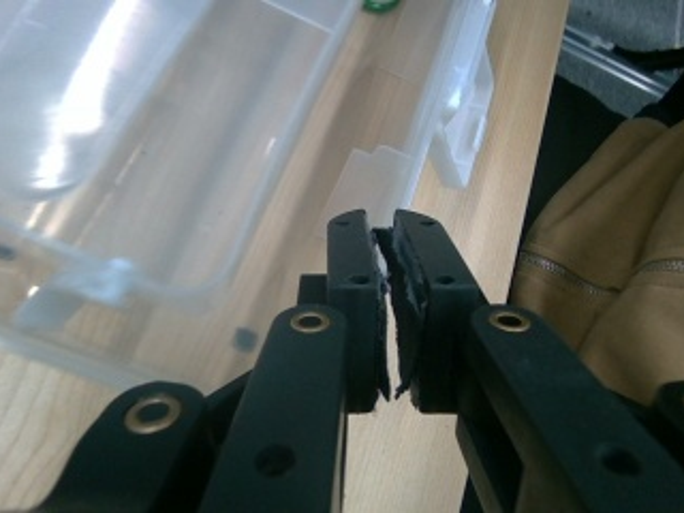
Compare the depth of the point at (437, 78) and the point at (1, 334). Which is farther? Use a full sentence. Seen from the camera, of the point at (437, 78) and the point at (1, 334) the further one is the point at (1, 334).
please estimate depth for the point at (678, 60)
Use a full sentence. In this image, the depth of the point at (678, 60) is roughly 45.3 inches.
Looking at this photo, what's the depth of the point at (496, 39)? Use a full sentence. The point at (496, 39) appears at a camera distance of 12.6 inches.
need distance the point at (50, 169) to the point at (16, 137)
Use a full sentence. The 3D distance between the point at (50, 169) and the point at (16, 137) comes to 0.9 inches.
Say the depth of the point at (281, 99). Use a full sentence. From the lens, the point at (281, 99) is about 10.6 inches away.
Tell me the distance from the camera to the point at (50, 169). Use a full sentence. The camera is separated from the point at (50, 169) by 9.1 inches.
The point at (16, 137): more than 5.2 inches from the lens or not? Yes
